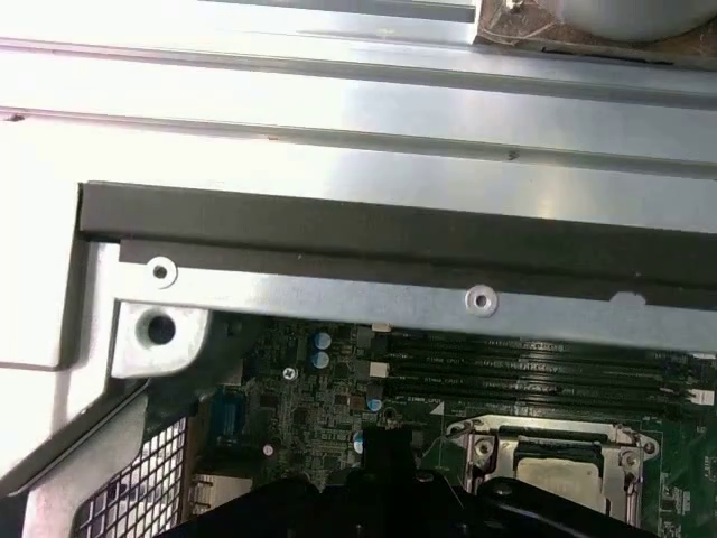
the cpu cover at [493, 450] distance to camera: 208 mm
farther from camera (the point at [231, 416] vs the point at [281, 515]): The point at [231, 416]
depth excess of the point at [533, 52] over the point at [49, 225]: 182 mm
depth to the motherboard at [301, 391]: 214 mm
which farther the point at [686, 342] or the point at [272, 427]: The point at [272, 427]
measured depth of the point at [173, 274]: 69 mm
